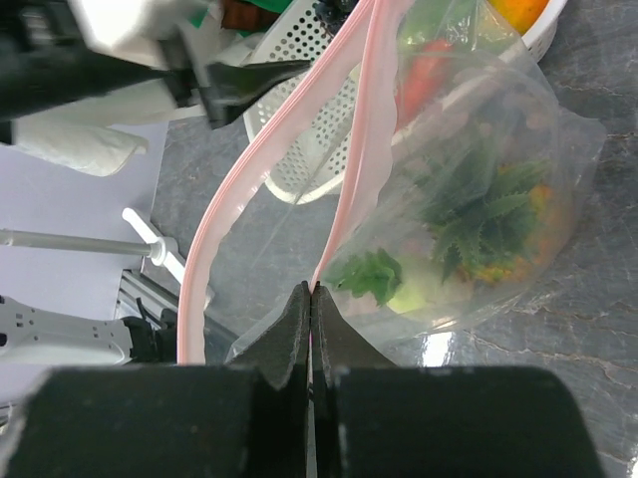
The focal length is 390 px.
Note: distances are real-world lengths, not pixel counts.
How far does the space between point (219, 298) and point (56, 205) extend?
40.8 cm

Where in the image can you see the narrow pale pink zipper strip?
(264, 149)

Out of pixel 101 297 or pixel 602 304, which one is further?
pixel 101 297

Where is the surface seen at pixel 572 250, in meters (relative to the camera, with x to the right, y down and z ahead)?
(0.224, 0.009, 0.338)

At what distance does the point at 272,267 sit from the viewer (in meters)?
0.577

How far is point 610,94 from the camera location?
32.9 centimetres

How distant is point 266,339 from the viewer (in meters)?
0.093

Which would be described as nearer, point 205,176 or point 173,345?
point 173,345

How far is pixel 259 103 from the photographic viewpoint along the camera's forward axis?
51.4cm

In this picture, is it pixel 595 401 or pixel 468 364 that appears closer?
pixel 595 401

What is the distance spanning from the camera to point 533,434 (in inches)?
1.19

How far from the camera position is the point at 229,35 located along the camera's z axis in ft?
2.020

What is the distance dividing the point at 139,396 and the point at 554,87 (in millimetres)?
429

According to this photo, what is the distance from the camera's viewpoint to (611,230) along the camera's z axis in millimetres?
322

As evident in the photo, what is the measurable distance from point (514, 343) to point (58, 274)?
0.840 m

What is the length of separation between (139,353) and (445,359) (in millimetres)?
442

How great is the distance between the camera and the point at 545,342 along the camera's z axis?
1.135ft

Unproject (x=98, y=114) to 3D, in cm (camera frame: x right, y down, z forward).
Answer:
(-21.6, -12.4, 38.0)
